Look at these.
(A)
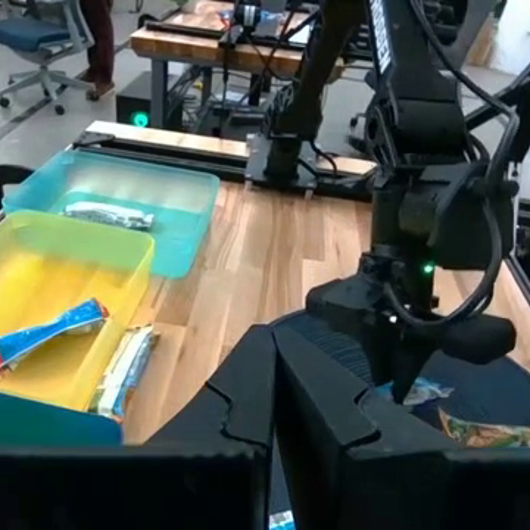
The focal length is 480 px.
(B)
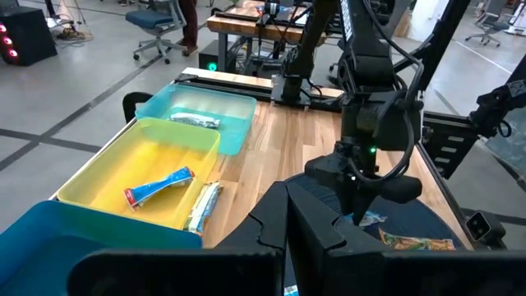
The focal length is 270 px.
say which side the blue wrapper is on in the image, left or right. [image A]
left
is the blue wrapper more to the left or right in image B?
left
